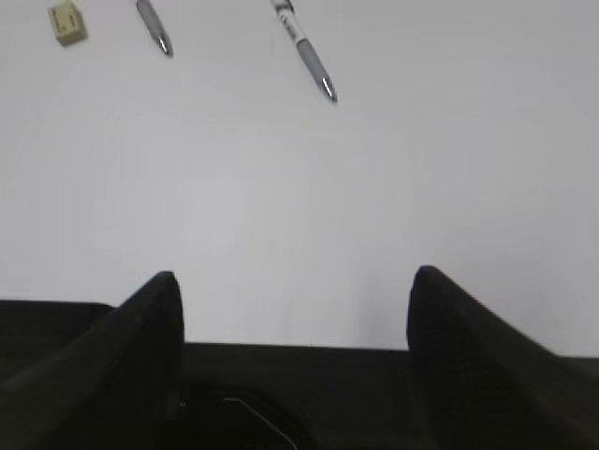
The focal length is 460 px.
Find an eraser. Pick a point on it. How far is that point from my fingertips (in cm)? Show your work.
Where the fingertips would meet: at (296, 304), depth ≈ 12.1 cm
Eraser: at (68, 21), depth ≈ 38.0 cm
Ahead = object depth − fingertip depth = 38.0 − 12.1 = 25.9 cm
Right of the fingertips ≈ -19.0 cm
Down from the fingertips ≈ -17.8 cm
Total distance = √(ahead² + right² + down²) = √(25.9² + (-19.0)² + (-17.8)²) = 36.7 cm
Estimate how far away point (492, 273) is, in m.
0.313
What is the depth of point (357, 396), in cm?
97.2
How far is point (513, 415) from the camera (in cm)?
6.9
